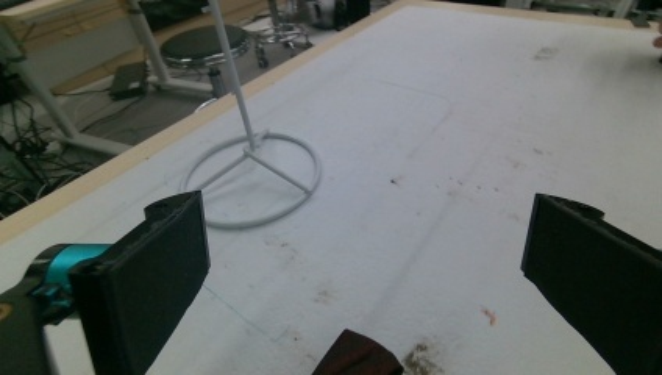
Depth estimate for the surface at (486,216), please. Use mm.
273 mm
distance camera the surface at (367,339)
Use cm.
20.5 cm
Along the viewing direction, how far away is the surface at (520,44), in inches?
20.1 in
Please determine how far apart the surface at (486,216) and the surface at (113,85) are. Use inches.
90.8 in
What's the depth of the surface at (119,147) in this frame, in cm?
148.2 cm
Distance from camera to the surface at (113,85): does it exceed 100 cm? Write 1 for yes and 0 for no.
1
